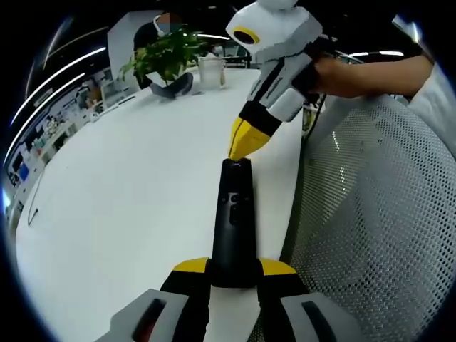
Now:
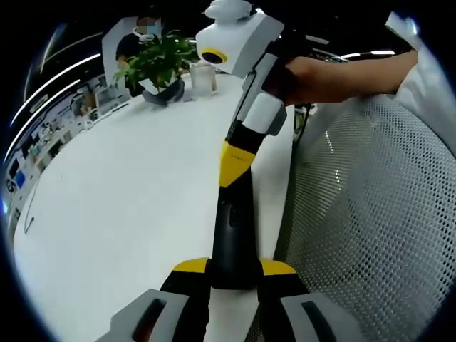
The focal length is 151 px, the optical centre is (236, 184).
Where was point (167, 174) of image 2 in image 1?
[174, 167]
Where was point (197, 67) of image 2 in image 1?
[205, 61]
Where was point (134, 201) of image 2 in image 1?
[140, 194]
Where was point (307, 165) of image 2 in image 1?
[315, 164]
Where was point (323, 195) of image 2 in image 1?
[330, 195]
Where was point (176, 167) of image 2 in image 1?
[183, 160]
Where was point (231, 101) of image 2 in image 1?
[239, 96]
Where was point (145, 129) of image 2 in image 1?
[152, 122]
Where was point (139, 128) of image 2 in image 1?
[146, 121]
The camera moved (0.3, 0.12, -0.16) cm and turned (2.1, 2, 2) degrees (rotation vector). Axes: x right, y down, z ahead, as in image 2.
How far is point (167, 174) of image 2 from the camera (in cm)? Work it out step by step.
In image 1: (174, 167)
Lens distortion: too large to triangulate
Depth ≈ 21.1 cm
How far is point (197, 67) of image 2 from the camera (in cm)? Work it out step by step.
In image 1: (205, 61)
Lens distortion: too large to triangulate
Depth ≈ 41.8 cm
